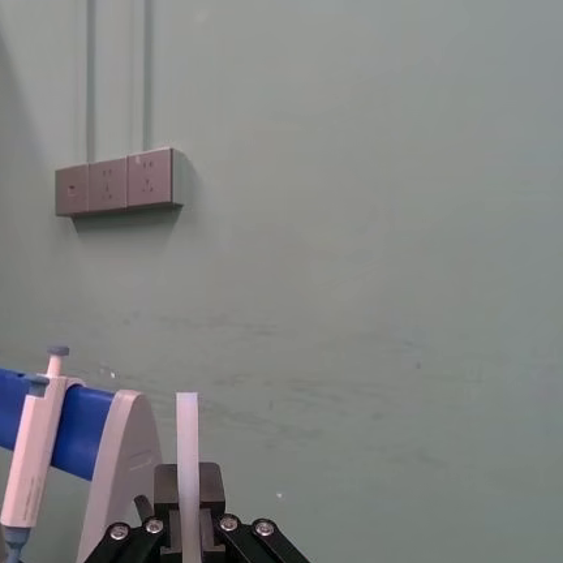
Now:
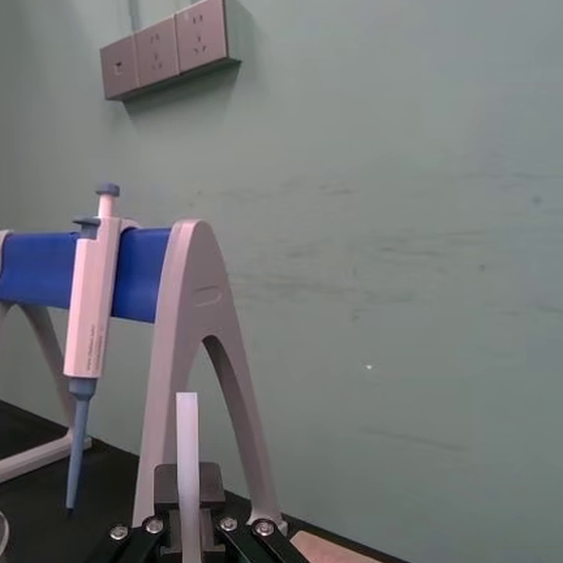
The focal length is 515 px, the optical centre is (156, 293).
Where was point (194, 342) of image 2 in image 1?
[127, 501]
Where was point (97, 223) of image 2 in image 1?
[46, 382]
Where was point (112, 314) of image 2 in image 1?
[51, 464]
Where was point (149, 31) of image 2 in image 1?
[102, 165]
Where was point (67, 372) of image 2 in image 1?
[3, 521]
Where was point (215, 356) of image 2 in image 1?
[143, 512]
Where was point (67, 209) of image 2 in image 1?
[5, 306]
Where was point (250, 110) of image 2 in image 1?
[188, 248]
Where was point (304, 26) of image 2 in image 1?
[238, 187]
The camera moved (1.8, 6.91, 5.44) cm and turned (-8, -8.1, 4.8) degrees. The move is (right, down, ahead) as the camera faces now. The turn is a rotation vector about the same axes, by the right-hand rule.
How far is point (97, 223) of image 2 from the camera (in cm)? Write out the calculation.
Same point in image 1: (46, 382)
Lens distortion: small
Without the rotation = (46, 382) rotated by (8, 8.1, -4.8) degrees = (126, 314)
Shift in y = 314 − 223 = 91 px
Pixels from centre = 314 − 293 = 21 px
Depth = (focal length × move down − pixels from centre × move ahead) ÷ shift = (515 × 6.91 − 21 × 5.44) ÷ 91 = (3558.65 − 114.24) ÷ 91 = 3444.41 ÷ 91 = 37.9 cm
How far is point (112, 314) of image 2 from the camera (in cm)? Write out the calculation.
Same point in image 1: (51, 464)
Lens distortion: small
Without the rotation = (51, 464) rotated by (8, 8.1, -4.8) degrees = (138, 390)
Shift in y = 390 − 314 = 76 px
Pixels from centre = 390 − 293 = 97 px
Depth = (focal length × move down − pixels from centre × move ahead) ÷ shift = (515 × 6.91 − 97 × 5.44) ÷ 76 = (3558.65 − 527.68) ÷ 76 = 3030.97 ÷ 76 = 39.9 cm
